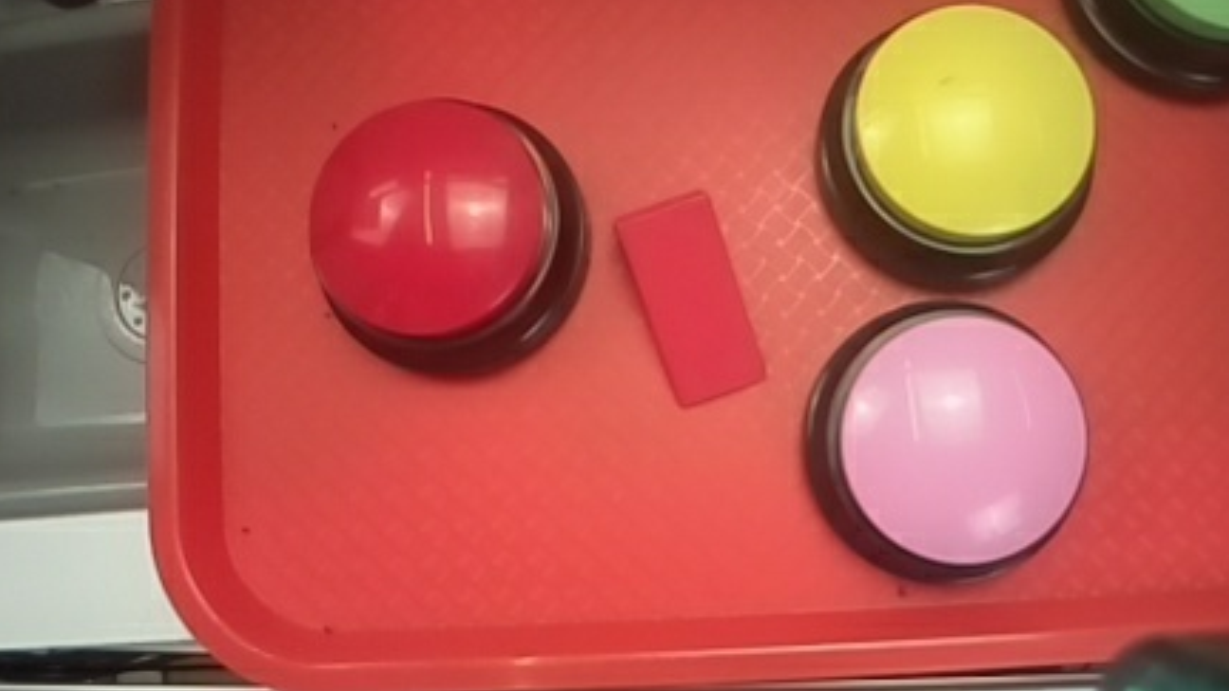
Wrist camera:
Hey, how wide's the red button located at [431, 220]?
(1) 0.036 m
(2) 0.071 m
2
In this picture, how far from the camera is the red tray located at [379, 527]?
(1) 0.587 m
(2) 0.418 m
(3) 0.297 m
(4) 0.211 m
3
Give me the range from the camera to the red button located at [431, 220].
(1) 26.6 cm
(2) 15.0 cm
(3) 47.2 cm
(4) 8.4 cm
1
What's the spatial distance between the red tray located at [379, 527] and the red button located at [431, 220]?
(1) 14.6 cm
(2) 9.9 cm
2
